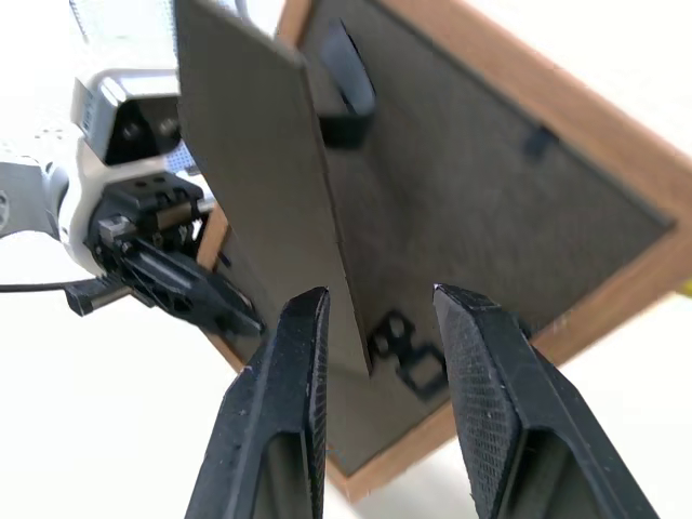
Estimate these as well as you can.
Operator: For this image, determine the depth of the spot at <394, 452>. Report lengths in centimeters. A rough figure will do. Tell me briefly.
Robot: Roughly 16 centimetres.
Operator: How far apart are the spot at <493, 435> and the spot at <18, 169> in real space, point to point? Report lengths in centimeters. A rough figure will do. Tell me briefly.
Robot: approx 27 centimetres
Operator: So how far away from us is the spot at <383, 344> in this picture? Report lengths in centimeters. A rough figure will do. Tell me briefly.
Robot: The spot at <383, 344> sits about 15 centimetres away.
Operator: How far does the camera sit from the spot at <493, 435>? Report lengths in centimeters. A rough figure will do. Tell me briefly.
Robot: 7 centimetres.
